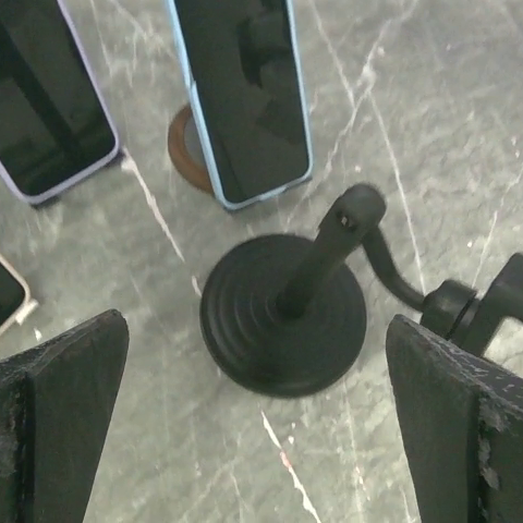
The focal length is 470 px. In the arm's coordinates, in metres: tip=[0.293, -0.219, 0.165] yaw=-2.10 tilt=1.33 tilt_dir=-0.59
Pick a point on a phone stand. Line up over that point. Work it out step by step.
Phone stand: at (184, 146)
Going straight down, the gripper lands at: (210, 398)
Error right in the image ≈ -0.032 m
Error up in the image ≈ 0.181 m
Image right, in the arm's axes = (cos(yaw), sin(yaw)) = (cos(-2.10), sin(-2.10)) = (-0.505, -0.863)
Image up, in the arm's axes = (-sin(yaw), cos(yaw)) = (0.863, -0.505)
Move = error right × image right + error up × image up = -0.032 × (-0.505, -0.863) + 0.181 × (0.863, -0.505) = (0.172, -0.064) m
Goal = tip + move = (0.293, -0.219) + (0.172, -0.064) = (0.465, -0.283) m
Distance to move = √(0.172² + (-0.064)²) = 0.184 m
Lined up before moving (within 0.02 m)? 0.184 ≥ 0.02, so no
